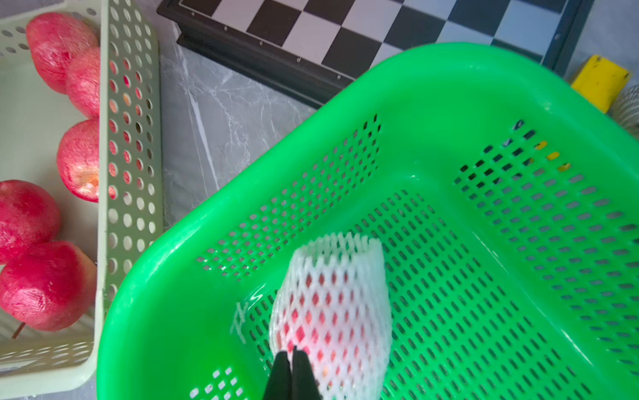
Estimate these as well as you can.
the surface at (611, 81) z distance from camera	9.5 inches
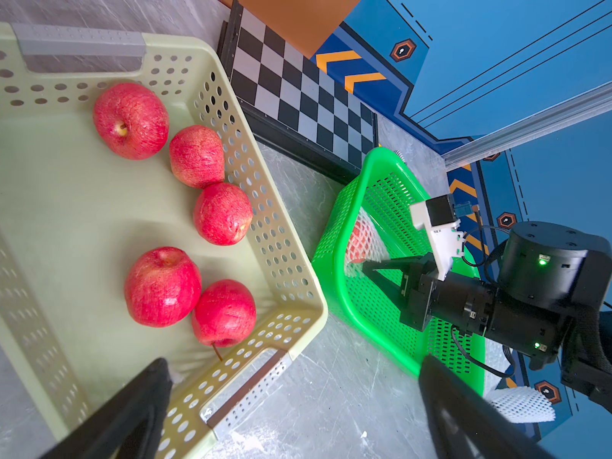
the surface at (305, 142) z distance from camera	14.7 inches
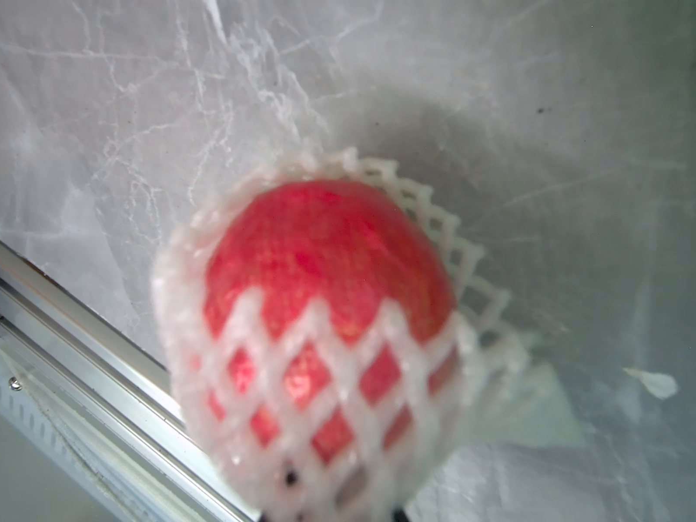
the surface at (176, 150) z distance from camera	4.5 inches
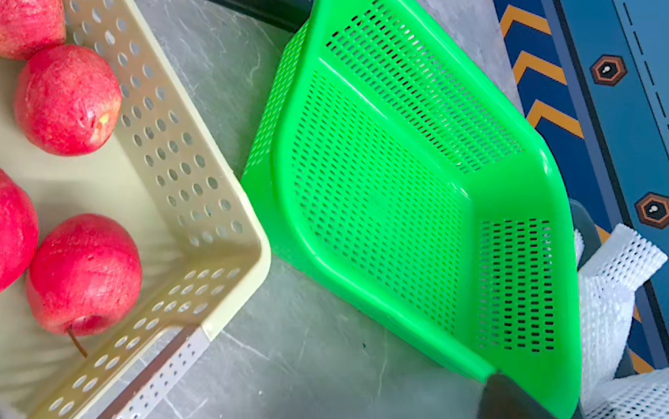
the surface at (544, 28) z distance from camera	34.1 inches
